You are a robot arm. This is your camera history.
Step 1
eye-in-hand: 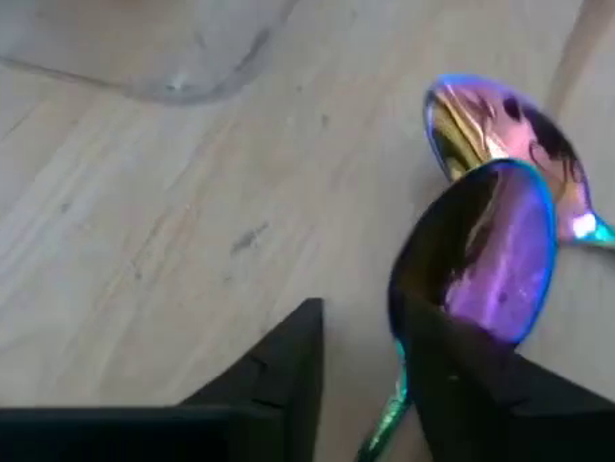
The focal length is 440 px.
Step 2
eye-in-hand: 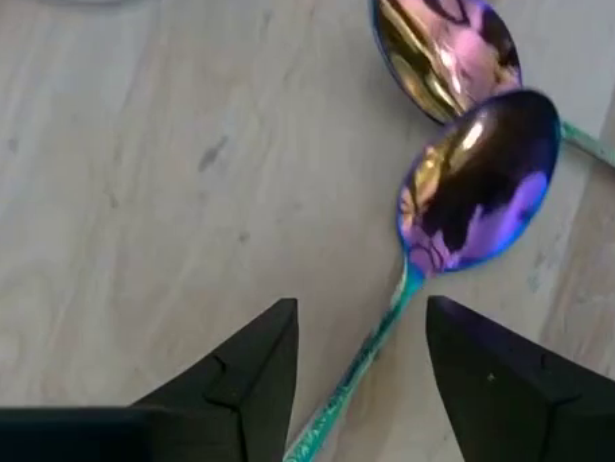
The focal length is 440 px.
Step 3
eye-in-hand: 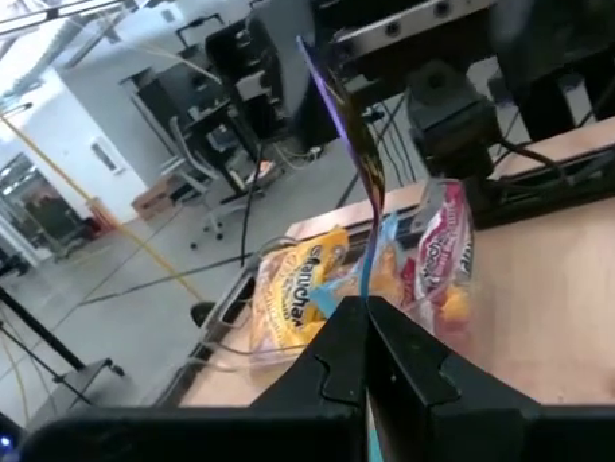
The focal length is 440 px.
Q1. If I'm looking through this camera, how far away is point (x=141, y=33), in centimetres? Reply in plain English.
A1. About 536.6 centimetres.

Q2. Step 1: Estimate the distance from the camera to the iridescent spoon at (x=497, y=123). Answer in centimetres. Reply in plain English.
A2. It's roughly 10.6 centimetres from the lens.

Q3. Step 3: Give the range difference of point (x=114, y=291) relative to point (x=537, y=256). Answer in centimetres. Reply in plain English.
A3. It's 420.7 centimetres deeper.

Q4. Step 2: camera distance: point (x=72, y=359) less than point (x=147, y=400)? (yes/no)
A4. No.

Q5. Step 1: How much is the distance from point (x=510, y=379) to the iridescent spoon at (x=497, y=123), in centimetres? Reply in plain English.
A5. approx 6.6 centimetres

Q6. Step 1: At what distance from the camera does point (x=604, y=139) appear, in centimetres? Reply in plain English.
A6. It's about 11.7 centimetres away.

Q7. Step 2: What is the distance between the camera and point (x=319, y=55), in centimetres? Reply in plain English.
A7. Approximately 13.0 centimetres.

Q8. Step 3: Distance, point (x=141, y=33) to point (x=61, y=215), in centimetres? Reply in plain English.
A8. It comes to 249.9 centimetres.

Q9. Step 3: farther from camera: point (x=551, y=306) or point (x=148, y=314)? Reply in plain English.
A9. That would be point (x=148, y=314).

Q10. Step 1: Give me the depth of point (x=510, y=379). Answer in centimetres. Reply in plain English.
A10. Around 6.3 centimetres.

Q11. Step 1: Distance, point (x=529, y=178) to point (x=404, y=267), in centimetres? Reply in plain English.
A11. That's roughly 3.5 centimetres.

